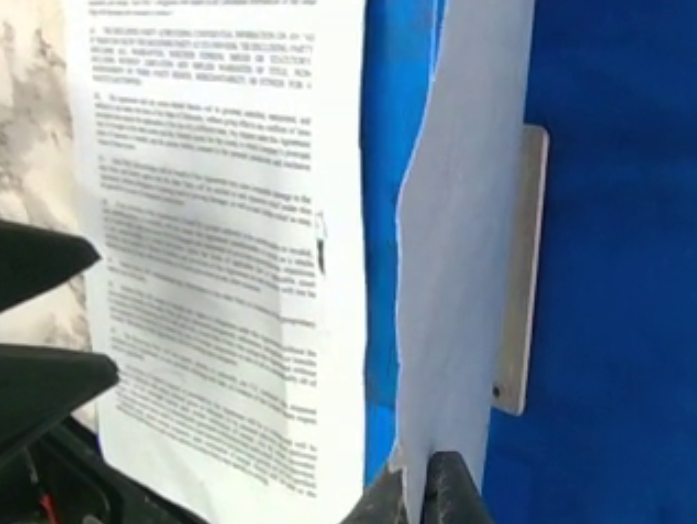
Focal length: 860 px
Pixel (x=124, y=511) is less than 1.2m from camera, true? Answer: yep
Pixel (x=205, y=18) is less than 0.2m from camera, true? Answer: nope
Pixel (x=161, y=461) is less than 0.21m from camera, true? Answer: nope
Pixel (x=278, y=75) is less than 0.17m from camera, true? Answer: nope
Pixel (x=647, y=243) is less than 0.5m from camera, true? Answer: yep
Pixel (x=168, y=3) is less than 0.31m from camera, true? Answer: nope
